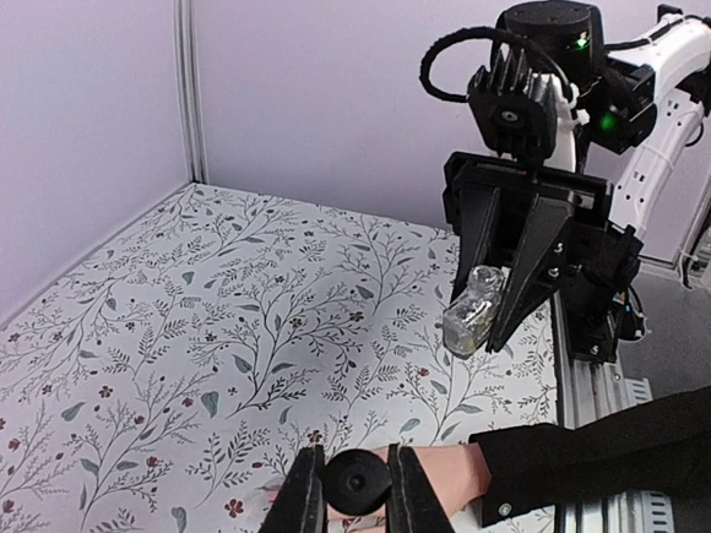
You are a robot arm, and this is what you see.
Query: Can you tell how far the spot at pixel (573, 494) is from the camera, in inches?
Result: About 11.9 inches.
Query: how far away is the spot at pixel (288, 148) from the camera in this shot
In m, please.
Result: About 0.779 meters.
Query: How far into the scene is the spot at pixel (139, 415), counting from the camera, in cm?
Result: About 37.2 centimeters.
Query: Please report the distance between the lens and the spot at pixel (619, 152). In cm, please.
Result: About 28.2 centimeters.
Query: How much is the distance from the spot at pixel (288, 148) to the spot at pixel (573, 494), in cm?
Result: About 72.1 centimeters.
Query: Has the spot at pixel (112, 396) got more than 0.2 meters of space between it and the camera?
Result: Yes.
